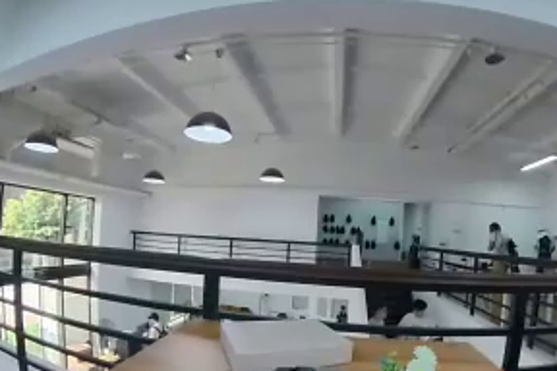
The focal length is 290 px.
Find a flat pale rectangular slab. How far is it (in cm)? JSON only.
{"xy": [285, 339], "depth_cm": 76.4}
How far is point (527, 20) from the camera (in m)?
1.020
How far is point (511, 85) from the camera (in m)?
3.887
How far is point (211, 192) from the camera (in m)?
7.653
